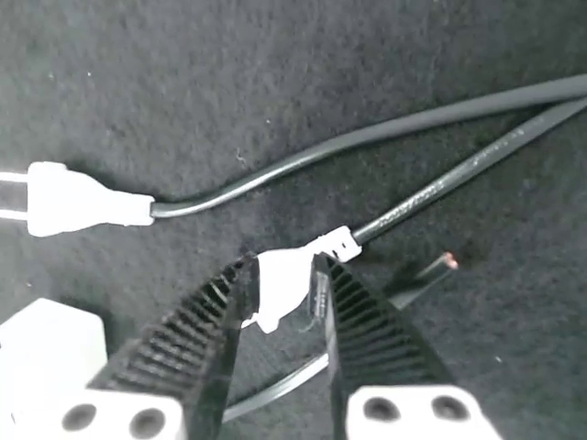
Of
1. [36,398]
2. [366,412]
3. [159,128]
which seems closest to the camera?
[366,412]

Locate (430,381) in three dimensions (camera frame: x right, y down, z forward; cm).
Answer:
(2.8, 3.4, 8.4)

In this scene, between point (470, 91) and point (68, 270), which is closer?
point (470, 91)

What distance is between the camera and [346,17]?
0.328ft

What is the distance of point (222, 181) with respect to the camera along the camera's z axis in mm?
124

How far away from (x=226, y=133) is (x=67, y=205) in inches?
2.26

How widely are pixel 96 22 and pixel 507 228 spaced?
0.408 ft

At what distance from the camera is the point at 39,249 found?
15.3 centimetres

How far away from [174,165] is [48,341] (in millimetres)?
73

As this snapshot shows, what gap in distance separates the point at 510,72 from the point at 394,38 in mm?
27

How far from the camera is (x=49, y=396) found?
0.145 metres

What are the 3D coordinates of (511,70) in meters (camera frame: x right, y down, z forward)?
(0.050, -0.032, 0.095)

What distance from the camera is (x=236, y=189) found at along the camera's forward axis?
121 mm

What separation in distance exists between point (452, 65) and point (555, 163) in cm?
3.3

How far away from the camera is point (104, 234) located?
14.2 cm

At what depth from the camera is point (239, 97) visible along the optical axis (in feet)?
0.373

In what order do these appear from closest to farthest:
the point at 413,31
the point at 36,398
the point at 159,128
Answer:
the point at 413,31 < the point at 159,128 < the point at 36,398

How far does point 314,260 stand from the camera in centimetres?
12.1

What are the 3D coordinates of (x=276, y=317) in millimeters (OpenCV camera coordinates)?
(-4, 32, 128)

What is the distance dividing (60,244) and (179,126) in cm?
6.7

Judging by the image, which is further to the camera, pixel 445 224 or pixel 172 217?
pixel 172 217

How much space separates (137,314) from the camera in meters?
0.151

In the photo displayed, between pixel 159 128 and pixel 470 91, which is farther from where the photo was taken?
pixel 159 128
